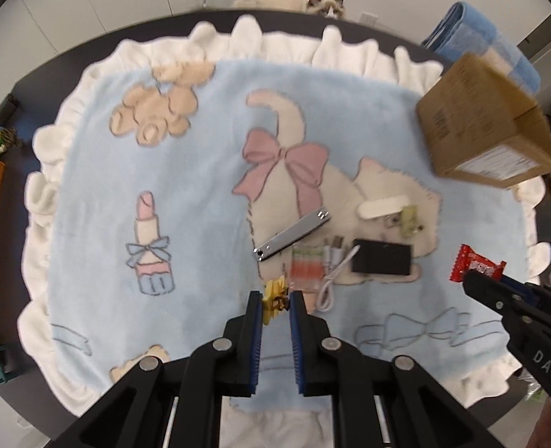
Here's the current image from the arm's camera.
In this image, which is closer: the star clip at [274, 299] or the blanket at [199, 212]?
star clip
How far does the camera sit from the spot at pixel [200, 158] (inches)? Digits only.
8.8
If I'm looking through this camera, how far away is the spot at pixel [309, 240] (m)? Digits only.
0.223
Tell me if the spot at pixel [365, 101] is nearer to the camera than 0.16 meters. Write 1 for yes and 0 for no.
0
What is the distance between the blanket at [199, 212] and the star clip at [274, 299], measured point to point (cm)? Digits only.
12.1
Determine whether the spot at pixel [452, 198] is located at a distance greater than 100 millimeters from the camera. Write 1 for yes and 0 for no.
1
